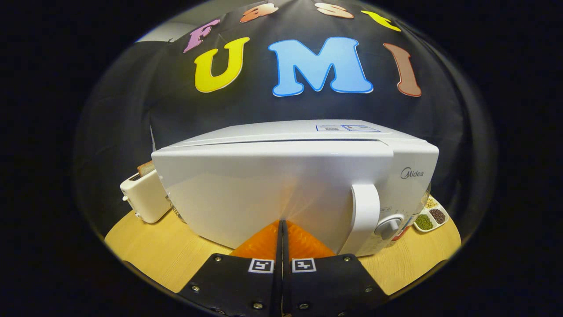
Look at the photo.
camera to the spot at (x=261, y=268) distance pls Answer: 2.3 inches, roughly.
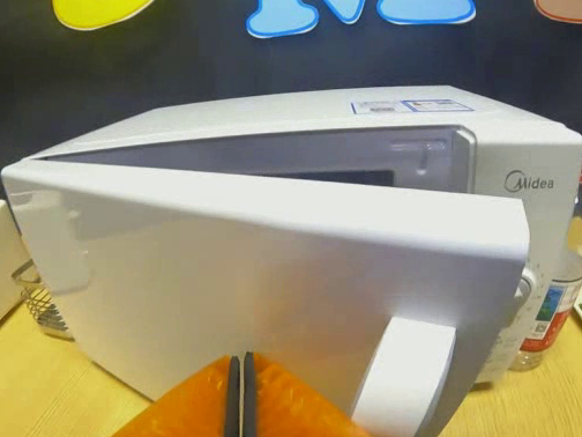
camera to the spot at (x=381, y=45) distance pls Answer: 19.7 inches, roughly.
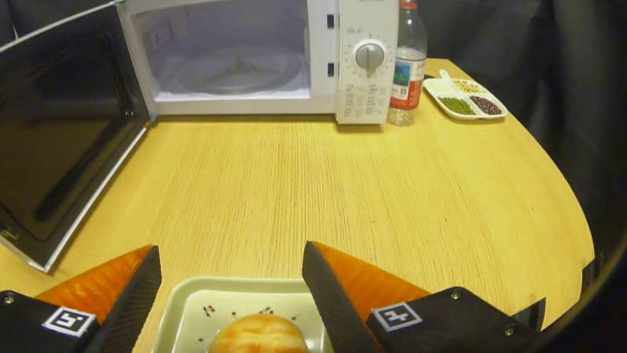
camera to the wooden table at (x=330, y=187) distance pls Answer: 13.8 inches, roughly.
